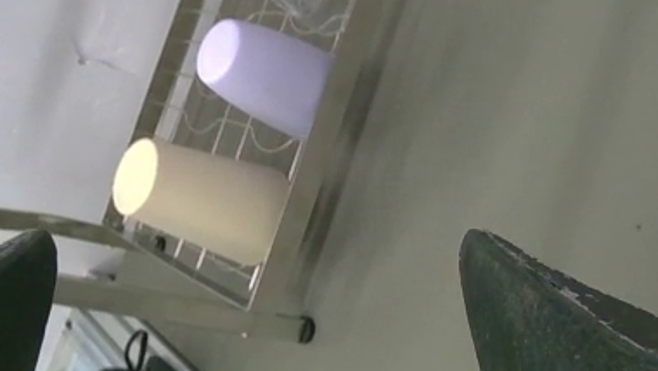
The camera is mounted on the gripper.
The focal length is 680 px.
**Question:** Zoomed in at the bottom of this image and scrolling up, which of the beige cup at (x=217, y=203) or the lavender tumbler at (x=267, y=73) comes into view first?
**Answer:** the beige cup

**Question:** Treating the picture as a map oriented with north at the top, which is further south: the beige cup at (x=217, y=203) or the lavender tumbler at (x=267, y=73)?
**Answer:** the beige cup

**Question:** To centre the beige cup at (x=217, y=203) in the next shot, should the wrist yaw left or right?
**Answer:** left

